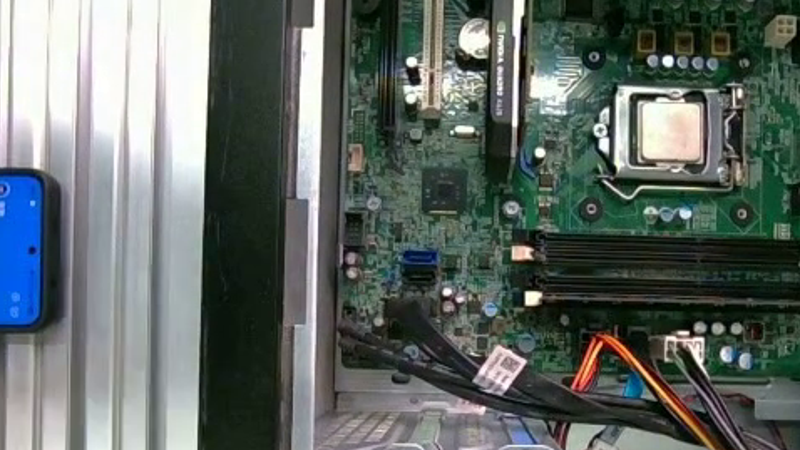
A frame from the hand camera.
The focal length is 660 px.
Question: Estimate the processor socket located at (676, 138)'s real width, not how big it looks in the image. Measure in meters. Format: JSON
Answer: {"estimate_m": 0.049}

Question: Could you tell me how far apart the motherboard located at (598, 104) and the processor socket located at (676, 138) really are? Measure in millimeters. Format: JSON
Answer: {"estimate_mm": 41}

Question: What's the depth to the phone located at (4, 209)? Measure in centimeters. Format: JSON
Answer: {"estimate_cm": 31.5}

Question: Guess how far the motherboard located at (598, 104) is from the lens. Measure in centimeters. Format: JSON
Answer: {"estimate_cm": 32.3}

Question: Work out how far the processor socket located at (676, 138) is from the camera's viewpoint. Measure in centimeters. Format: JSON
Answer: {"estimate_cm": 31.9}

